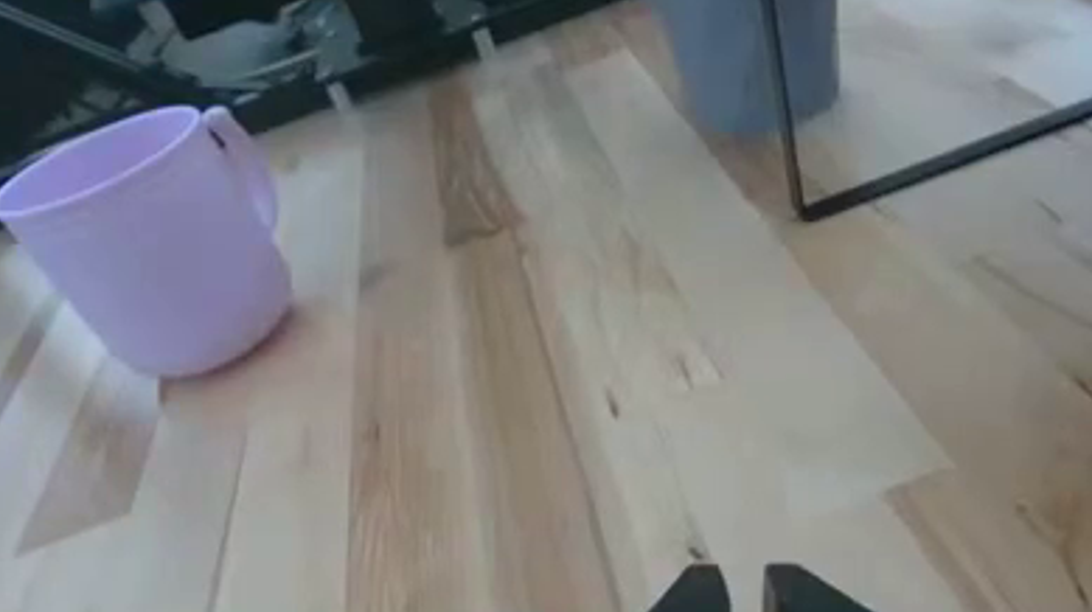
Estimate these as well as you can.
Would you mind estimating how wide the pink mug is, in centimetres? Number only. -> 10.1
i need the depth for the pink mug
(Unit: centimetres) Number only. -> 34.2
